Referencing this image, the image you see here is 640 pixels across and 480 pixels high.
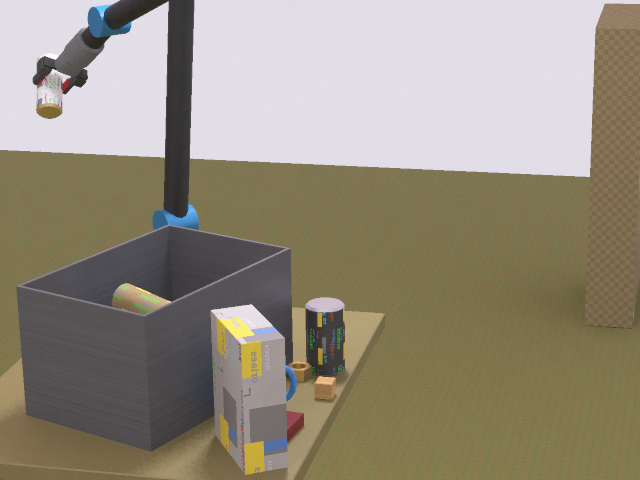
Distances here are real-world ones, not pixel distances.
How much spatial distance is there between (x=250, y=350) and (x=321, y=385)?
33.5 centimetres

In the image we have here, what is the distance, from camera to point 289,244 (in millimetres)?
6181

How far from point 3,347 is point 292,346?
2.644m

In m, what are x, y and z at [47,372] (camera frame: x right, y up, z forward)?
(-0.429, -0.209, 2.547)

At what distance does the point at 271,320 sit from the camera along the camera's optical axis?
268.2 cm

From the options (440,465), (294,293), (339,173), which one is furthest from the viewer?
(339,173)

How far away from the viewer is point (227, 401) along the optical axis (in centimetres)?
242.5

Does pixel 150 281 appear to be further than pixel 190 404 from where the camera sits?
Yes

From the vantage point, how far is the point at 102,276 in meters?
2.697

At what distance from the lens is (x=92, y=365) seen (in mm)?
2485

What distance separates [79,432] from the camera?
8.314 feet

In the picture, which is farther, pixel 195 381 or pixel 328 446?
pixel 328 446

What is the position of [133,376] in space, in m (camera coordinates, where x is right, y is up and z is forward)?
(-0.282, -0.206, 2.442)

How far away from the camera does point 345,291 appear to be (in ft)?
18.577

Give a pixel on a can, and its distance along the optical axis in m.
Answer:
(325, 336), 2.707 m

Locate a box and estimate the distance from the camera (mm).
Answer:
(249, 388), 2342 mm

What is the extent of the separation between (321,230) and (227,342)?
396.7 centimetres

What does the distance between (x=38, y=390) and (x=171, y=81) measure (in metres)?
0.629

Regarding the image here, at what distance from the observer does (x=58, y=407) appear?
100.55 inches
